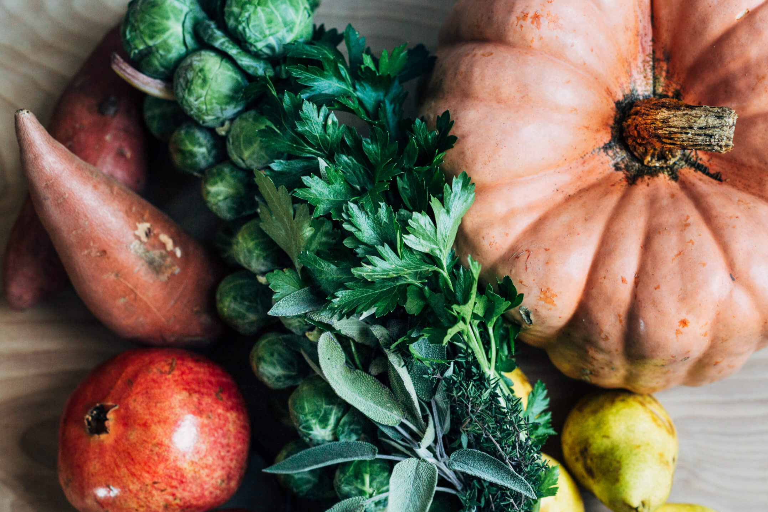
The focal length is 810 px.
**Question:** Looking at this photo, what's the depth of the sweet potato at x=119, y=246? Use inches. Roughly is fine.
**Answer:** 16

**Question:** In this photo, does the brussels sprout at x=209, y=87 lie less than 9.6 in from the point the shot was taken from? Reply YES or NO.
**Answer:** NO

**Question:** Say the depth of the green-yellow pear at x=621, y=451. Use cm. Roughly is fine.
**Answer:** 41

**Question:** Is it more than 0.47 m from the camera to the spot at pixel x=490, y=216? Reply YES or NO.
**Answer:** NO

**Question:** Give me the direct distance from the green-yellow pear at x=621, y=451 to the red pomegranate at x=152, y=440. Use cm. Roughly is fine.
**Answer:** 23

